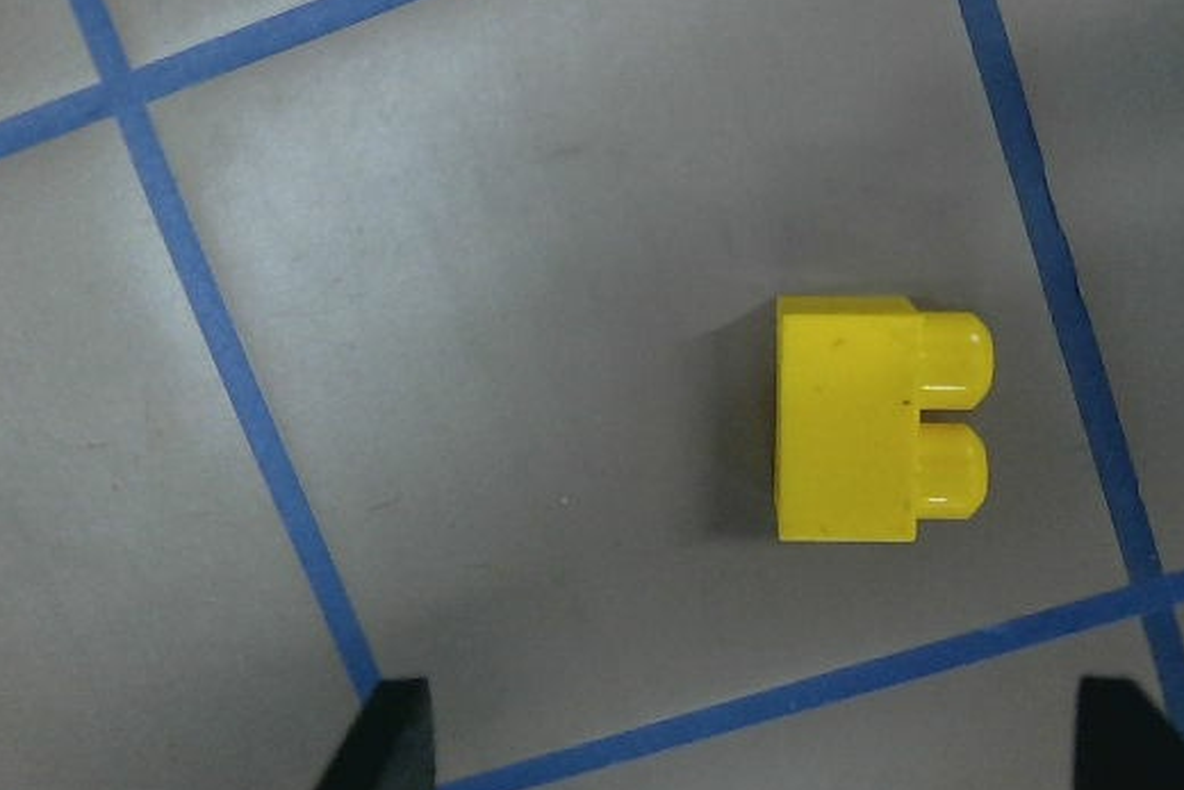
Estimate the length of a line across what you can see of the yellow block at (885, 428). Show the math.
Real size ≈ 6.6 cm
Opposite edges: (885, 297), (885, 540)
Apparent size = 540 - 297 = 243 px
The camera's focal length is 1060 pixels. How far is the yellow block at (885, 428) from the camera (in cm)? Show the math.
Distance = focal length × real size / apparent size = 1060 × 6.6 / 243 = 28.8 cm
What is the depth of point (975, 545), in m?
0.317
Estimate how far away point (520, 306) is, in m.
0.312
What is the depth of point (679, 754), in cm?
33.5
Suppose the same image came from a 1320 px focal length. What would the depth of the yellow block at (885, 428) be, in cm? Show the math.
Distance = focal length × real size / apparent size = 1320 × 6.6 / 243 = 35.9 cm
